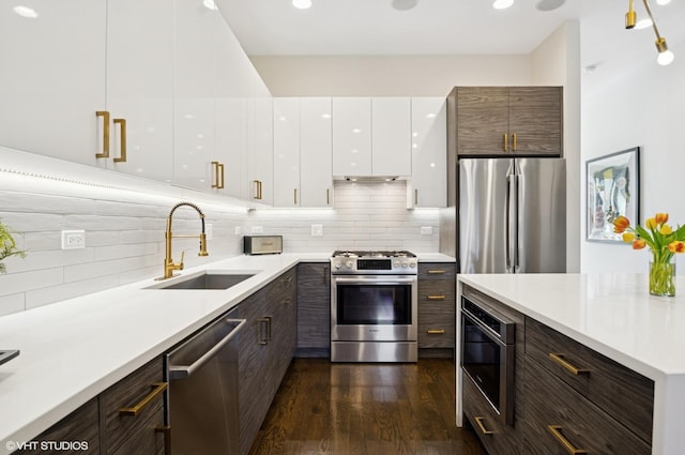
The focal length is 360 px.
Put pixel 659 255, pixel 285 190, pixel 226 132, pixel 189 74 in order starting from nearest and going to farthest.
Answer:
pixel 659 255
pixel 189 74
pixel 226 132
pixel 285 190

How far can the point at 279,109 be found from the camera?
135 inches

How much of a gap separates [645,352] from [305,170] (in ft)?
9.76

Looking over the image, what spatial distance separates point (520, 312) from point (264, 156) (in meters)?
2.40

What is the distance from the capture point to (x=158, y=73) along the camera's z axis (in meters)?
1.48

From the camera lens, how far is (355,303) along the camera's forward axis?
315 centimetres

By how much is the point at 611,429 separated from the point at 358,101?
3.11m

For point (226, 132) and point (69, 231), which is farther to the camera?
point (226, 132)

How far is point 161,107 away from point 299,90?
241 centimetres

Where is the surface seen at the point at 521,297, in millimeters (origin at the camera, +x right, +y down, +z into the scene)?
(717, 278, 1451)

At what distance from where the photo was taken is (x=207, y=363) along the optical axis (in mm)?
1223

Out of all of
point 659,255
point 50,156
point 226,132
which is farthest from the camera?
point 226,132

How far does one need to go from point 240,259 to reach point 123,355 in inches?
89.1

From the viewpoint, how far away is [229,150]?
2.31 meters

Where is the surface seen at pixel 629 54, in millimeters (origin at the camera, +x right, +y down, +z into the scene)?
(2891, -1744, 3652)

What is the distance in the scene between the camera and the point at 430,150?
342cm

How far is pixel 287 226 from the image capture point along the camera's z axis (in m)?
3.76

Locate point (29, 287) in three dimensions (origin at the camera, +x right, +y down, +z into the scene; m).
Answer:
(-1.07, 0.21, 1.25)

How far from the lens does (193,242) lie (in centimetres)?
245

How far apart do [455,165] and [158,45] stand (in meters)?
2.44

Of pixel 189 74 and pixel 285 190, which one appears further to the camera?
pixel 285 190

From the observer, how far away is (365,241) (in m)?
3.78

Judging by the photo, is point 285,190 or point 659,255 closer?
point 659,255
